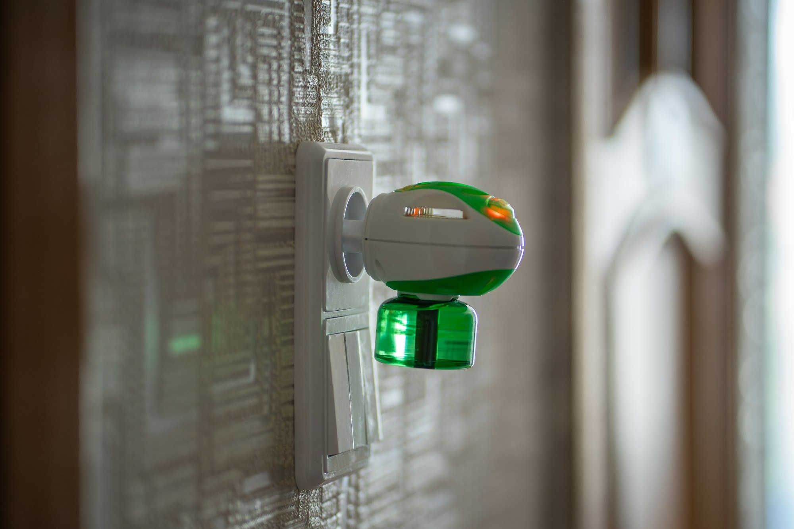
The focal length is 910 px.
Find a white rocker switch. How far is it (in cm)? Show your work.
Position in the image: (338, 398)
Edges: (336, 334), (340, 452)
Size in the image = sqrt((340 - 336)^2 + (452 - 334)^2) = 118 px
Actual size: about 5.3 cm
Distance = focal length * actual size / size in the image = 910 * 5.3 / 118 = 40.9 cm
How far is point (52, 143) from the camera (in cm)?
30.7
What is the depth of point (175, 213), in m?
0.351
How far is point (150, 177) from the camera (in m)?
0.339
